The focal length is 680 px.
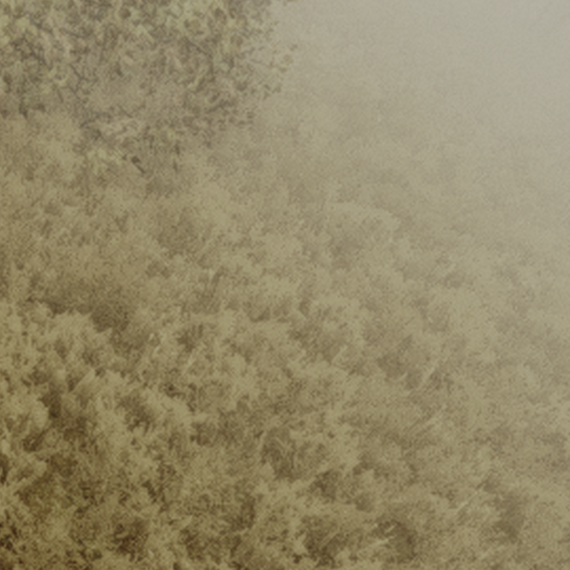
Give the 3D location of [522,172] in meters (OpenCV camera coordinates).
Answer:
(4.10, -1.87, 14.19)

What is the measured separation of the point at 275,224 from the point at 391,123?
5783 millimetres

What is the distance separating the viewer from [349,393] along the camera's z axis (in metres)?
5.88

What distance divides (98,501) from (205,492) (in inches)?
29.5

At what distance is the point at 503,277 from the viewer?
973 cm

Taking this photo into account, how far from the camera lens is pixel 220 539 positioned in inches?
187

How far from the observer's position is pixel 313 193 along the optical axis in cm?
844

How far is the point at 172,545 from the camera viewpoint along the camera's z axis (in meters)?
4.28

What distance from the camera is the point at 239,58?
896 cm

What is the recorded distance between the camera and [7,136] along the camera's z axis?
20.6 feet

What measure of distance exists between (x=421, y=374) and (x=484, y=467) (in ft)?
4.36

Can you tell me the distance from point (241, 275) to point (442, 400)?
230 centimetres

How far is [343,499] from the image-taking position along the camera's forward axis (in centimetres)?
508

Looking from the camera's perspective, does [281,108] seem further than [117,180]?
Yes

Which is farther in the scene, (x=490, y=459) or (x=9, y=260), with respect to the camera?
(x=490, y=459)

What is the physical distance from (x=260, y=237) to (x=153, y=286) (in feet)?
5.80

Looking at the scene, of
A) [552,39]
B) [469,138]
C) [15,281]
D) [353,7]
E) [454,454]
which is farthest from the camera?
[552,39]

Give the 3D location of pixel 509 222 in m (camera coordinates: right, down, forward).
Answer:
(3.26, -0.80, 11.69)

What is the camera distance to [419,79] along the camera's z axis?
595 inches

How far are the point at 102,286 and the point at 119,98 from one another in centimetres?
354

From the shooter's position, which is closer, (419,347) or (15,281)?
(15,281)

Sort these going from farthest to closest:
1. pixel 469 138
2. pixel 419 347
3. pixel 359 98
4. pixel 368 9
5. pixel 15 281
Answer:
pixel 368 9 → pixel 469 138 → pixel 359 98 → pixel 419 347 → pixel 15 281

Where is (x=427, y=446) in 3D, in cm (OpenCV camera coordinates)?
(130, 157, 668)
